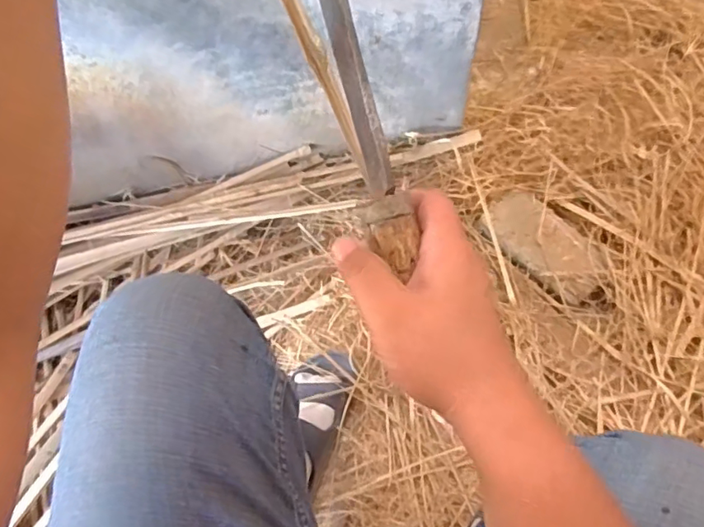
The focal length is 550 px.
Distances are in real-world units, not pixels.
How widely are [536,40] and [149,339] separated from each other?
103.1 centimetres

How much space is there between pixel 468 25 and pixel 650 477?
65.0 centimetres

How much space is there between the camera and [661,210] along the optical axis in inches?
32.80

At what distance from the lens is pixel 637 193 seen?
0.883m

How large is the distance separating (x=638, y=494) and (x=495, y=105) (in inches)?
33.42

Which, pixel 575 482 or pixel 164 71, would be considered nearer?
pixel 575 482

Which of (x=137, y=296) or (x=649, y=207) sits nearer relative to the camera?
(x=137, y=296)

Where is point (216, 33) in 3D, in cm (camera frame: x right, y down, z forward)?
(-18.3, -31.2, 74.3)

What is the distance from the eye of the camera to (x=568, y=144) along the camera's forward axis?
91.0cm

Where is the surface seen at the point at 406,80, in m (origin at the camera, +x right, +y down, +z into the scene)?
(0.085, -0.284, 0.851)

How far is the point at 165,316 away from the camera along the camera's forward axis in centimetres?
42.4

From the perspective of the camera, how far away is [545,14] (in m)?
1.161

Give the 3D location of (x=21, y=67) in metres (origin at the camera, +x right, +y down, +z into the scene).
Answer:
(-0.092, -0.054, 0.152)

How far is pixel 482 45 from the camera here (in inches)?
45.16

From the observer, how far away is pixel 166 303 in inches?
17.01

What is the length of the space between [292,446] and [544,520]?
0.262 meters

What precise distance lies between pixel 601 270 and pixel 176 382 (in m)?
0.653

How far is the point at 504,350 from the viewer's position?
0.279 metres

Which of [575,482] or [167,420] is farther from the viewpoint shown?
[167,420]

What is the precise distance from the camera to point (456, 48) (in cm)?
83.4

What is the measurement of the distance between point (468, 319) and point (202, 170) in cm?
79.6

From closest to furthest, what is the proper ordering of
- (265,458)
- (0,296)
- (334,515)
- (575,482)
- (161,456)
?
(0,296)
(575,482)
(161,456)
(265,458)
(334,515)

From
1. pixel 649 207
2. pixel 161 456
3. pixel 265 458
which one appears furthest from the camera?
pixel 649 207
